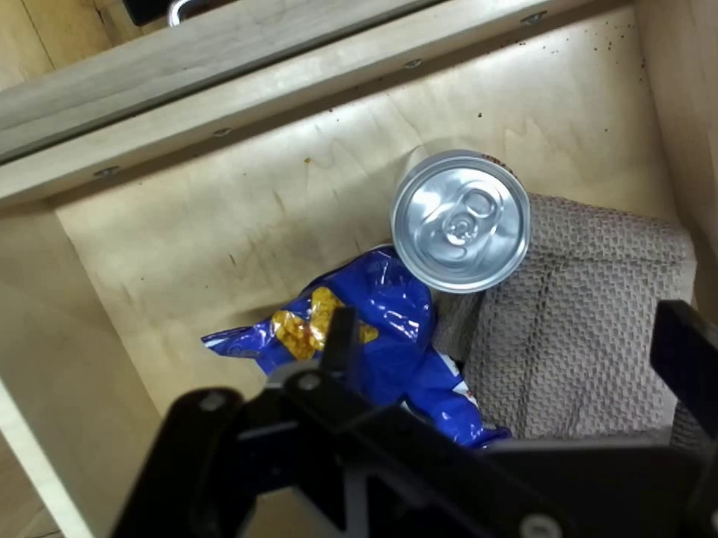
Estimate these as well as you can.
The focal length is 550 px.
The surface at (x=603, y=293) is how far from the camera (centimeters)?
About 27.3 centimeters
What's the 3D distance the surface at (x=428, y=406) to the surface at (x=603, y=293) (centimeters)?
About 11.0 centimeters
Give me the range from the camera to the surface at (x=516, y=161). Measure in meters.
About 0.302 meters
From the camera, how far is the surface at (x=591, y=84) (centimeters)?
About 28.6 centimeters
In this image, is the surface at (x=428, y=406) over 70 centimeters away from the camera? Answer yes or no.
No
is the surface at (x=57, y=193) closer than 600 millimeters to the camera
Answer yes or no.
Yes
